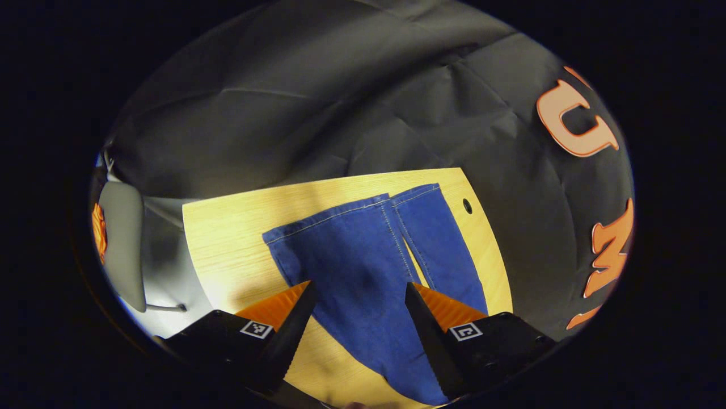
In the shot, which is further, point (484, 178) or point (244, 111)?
point (484, 178)

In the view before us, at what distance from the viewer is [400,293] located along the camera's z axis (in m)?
0.223

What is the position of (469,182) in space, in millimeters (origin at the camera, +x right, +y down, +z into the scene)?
(414, -120, 610)

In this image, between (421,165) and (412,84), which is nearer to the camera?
(412,84)

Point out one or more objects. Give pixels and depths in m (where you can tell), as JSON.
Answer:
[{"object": "grey chair", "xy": [122, 244]}, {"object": "cuffs", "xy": [417, 195], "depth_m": 0.345}, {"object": "wooden table", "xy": [227, 238]}]

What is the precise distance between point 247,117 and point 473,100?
73.9 cm

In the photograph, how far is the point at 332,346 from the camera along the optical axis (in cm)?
14.5

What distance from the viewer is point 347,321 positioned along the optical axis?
0.554ft

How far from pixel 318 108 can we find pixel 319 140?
0.702 feet

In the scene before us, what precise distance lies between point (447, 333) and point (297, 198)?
21.1 centimetres

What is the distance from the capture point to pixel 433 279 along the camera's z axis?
0.275m

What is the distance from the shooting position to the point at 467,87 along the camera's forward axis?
0.422 metres

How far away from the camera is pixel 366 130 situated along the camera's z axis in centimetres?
69.2

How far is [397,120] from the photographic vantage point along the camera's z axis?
0.639 m

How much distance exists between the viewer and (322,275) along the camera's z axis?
18.3 cm

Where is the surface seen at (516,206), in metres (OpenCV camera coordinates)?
(0.548, -0.012, 0.475)

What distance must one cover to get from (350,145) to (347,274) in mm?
694

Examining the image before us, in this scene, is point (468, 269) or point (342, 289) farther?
point (468, 269)
